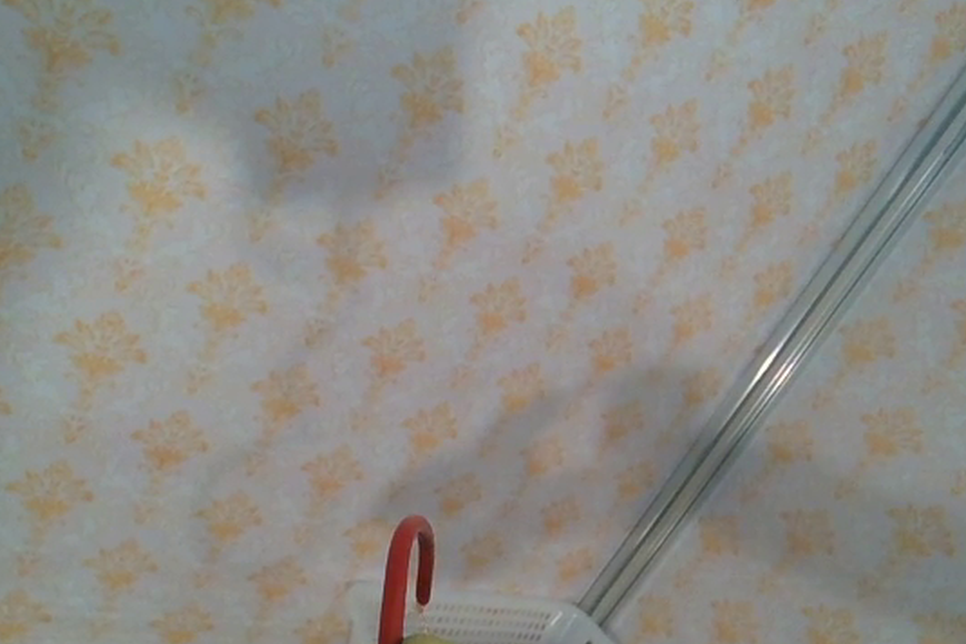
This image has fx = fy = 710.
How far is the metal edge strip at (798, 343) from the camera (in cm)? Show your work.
True size ≈ 4.7 cm
Opposite edges: (774, 326), (812, 354)
Apparent size = √((812 − 774)² + (354 − 326)²) = 47 px
Depth = focal length × true size ÷ apparent size = 710 × 4.7 ÷ 47 = 71.0 cm
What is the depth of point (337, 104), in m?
0.458
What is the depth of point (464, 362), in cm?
61.1
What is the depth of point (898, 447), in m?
0.653
